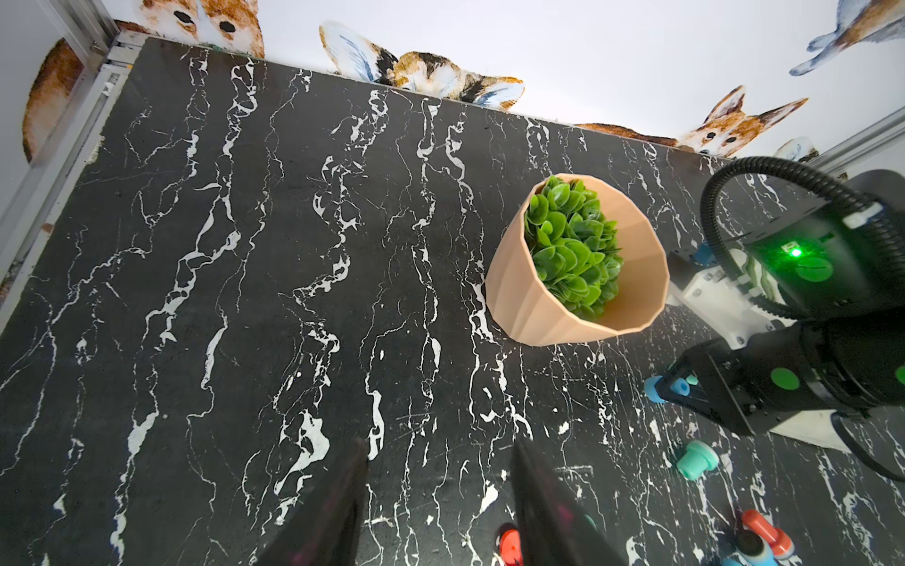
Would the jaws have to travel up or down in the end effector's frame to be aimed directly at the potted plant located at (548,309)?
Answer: down
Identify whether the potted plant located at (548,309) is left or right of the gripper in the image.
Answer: right
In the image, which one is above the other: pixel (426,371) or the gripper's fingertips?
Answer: pixel (426,371)
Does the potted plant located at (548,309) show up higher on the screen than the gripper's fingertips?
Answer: yes
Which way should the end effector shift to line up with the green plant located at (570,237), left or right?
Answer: right
